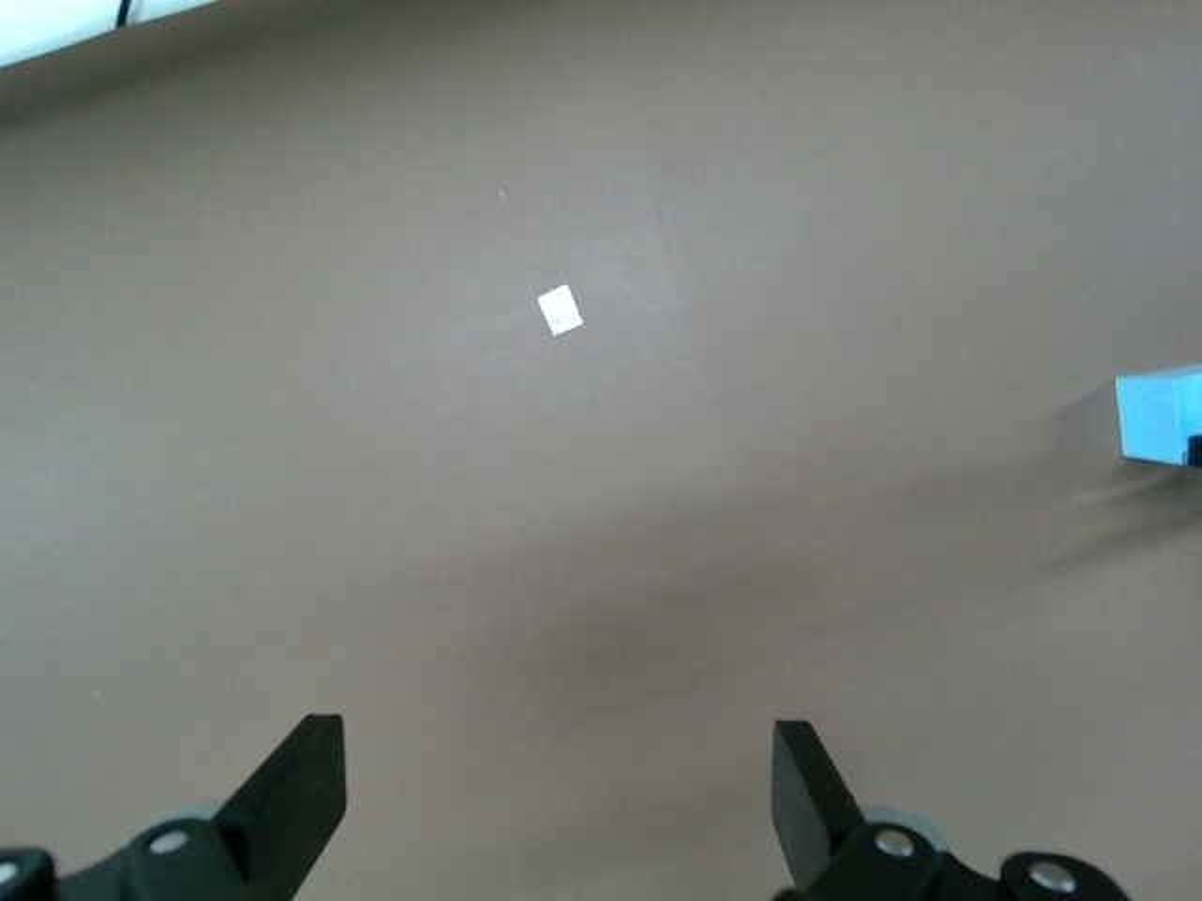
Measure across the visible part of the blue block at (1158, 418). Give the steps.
Real span ≈ 6.3 cm
Edge pixels: (1158, 372), (1158, 460)
Span in the image = 460 - 372 = 88 px
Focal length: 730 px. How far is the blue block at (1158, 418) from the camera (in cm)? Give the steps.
Distance from the camera = focal length × real span / span in the image = 730 × 6.3 / 88 = 52.3 cm
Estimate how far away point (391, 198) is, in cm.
52.5
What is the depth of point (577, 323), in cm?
53.4
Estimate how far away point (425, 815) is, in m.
0.583
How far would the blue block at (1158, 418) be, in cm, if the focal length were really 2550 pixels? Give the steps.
Distance from the camera = focal length × real span / span in the image = 2550 × 6.3 / 88 = 182.6 cm
